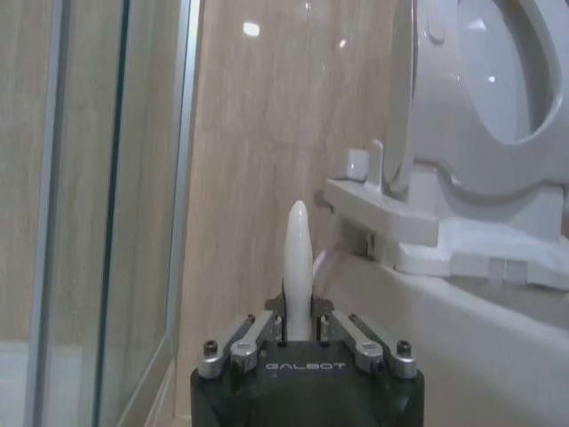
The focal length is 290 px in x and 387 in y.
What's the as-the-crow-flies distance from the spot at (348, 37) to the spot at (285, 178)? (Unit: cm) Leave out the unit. 36.6
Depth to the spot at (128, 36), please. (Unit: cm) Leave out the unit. 38.1
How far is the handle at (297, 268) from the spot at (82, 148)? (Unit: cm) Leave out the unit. 31.0
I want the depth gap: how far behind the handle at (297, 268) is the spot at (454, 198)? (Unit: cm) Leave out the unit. 33.3
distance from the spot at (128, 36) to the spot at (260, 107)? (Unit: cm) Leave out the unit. 43.7
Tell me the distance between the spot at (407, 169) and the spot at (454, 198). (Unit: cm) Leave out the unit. 10.5
